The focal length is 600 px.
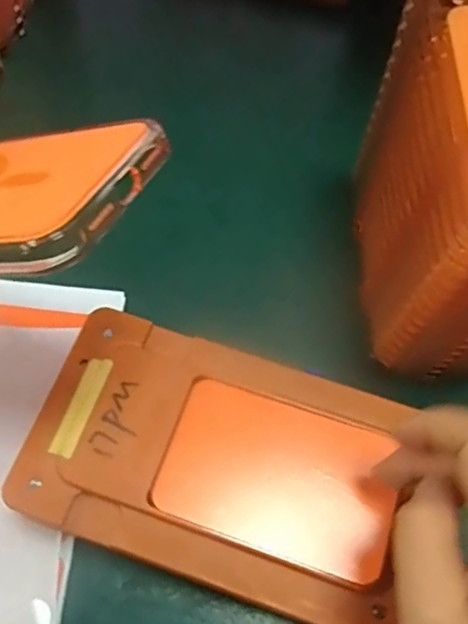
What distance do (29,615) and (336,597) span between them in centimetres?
16.7

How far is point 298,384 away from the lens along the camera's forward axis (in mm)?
312

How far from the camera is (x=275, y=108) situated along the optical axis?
0.562 meters

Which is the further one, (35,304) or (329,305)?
(329,305)

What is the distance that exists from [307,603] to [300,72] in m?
0.453

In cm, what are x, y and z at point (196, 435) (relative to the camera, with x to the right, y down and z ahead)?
(-1.8, 6.1, 29.5)

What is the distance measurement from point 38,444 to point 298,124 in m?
0.389

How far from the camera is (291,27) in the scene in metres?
0.550

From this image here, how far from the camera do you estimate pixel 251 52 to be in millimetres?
556

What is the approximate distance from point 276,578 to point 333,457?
62 millimetres

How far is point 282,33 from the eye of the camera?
0.552 meters

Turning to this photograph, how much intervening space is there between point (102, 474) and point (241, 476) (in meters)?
0.067

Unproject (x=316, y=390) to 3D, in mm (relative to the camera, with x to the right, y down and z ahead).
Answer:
(43, 41, 311)

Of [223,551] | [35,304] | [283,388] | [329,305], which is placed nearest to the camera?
[223,551]

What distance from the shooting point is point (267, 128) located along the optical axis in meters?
0.563

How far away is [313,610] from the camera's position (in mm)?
266

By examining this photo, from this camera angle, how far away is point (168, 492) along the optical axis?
28.2 cm

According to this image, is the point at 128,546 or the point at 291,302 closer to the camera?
the point at 128,546

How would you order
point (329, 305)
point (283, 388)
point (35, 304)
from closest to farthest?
1. point (283, 388)
2. point (35, 304)
3. point (329, 305)

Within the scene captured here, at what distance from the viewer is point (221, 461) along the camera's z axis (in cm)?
29.1

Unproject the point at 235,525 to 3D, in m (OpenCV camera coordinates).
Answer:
(0.001, 0.100, 0.278)

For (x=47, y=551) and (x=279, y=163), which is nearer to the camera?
(x=47, y=551)

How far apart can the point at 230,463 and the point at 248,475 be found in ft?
0.035
